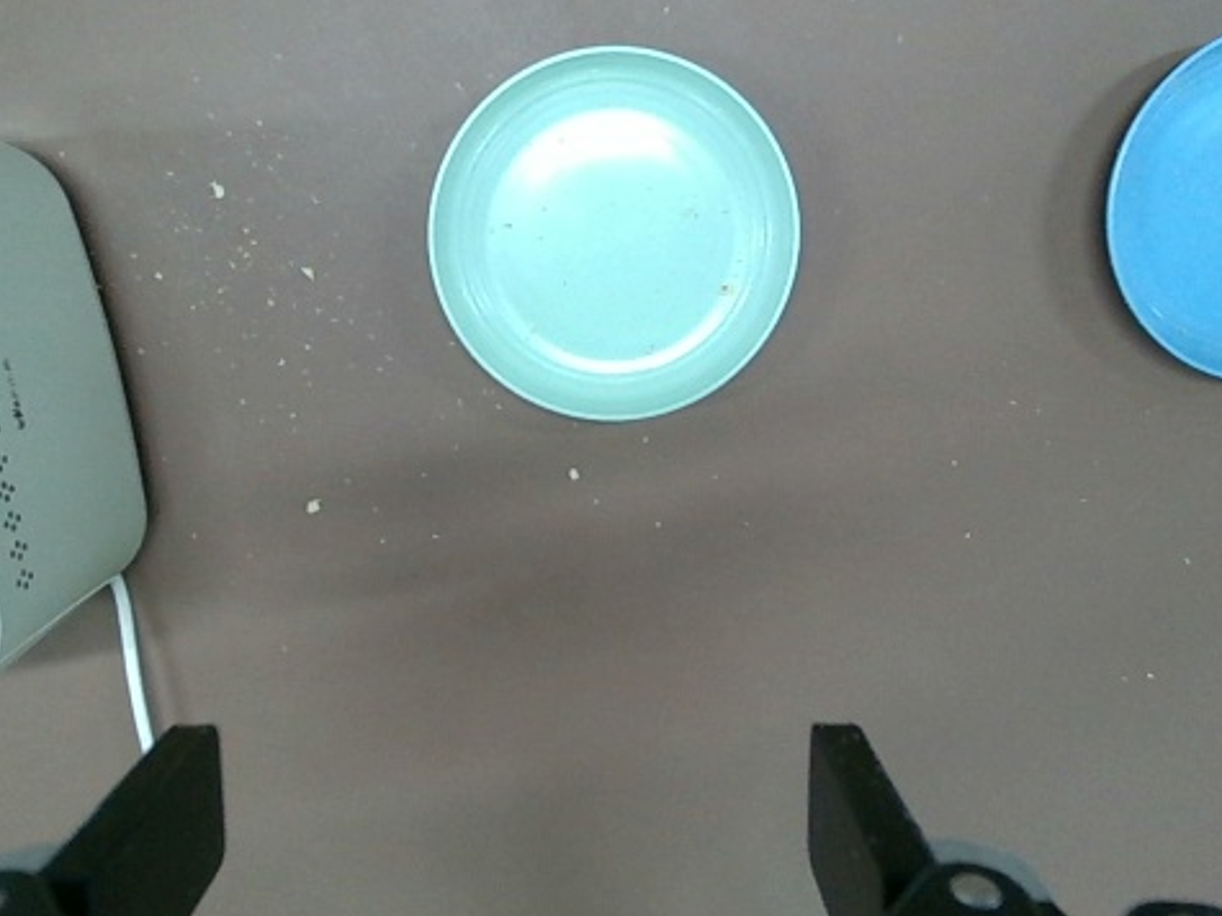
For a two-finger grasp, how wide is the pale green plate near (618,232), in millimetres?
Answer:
Probably around 199mm.
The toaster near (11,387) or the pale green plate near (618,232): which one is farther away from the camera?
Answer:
The pale green plate is farther.
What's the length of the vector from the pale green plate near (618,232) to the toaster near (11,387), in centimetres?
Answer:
The distance is about 30.6cm.
